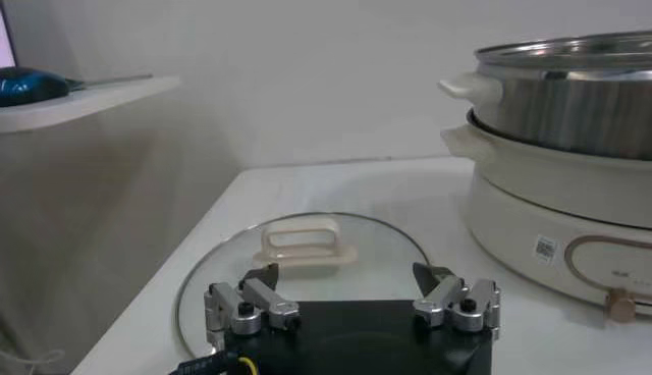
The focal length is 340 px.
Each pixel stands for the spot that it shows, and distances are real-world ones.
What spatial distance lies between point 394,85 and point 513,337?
0.492 m

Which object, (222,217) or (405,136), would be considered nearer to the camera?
(222,217)

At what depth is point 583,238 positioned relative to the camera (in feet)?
0.924

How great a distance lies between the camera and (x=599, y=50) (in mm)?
426

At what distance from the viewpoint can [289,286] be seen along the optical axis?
1.202 ft

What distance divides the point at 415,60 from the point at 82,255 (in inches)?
36.78

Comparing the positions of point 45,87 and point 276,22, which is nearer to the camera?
point 45,87

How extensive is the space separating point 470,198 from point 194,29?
57.6cm

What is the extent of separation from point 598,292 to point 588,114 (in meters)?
0.156

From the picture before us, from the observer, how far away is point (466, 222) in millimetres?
458

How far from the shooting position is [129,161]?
0.747 metres

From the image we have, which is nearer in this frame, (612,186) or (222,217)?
(612,186)

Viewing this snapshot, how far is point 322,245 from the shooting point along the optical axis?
0.367 metres

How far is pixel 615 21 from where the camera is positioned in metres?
0.574

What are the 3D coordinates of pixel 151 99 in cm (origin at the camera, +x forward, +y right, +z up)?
(68.9, -36.9, 18.9)

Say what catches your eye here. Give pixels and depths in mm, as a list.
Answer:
- cover (307, 268): 392 mm

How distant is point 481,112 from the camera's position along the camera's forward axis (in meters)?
0.350

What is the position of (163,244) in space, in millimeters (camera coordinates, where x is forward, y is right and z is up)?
(833, -414, -133)
